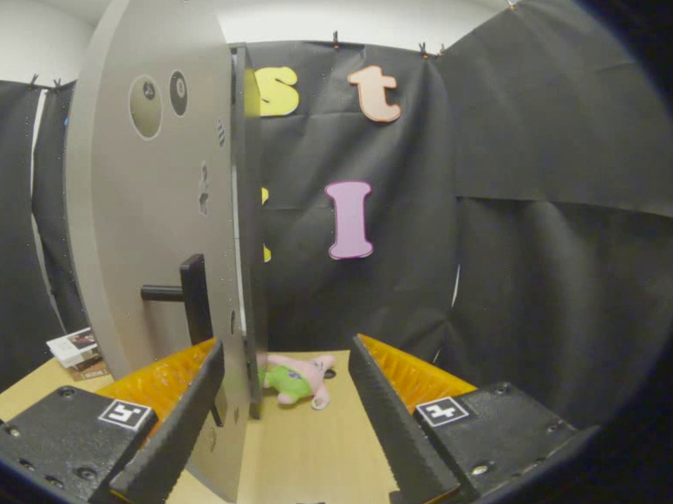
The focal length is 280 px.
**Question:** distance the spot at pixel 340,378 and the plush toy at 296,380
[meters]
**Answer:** 0.219

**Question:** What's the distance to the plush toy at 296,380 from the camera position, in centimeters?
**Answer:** 66.4

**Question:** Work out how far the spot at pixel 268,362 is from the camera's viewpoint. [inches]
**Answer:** 27.9

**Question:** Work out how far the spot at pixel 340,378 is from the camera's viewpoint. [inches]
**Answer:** 32.6

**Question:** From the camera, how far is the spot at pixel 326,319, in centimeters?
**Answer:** 110.0

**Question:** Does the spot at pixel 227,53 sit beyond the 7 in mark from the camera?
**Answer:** Yes

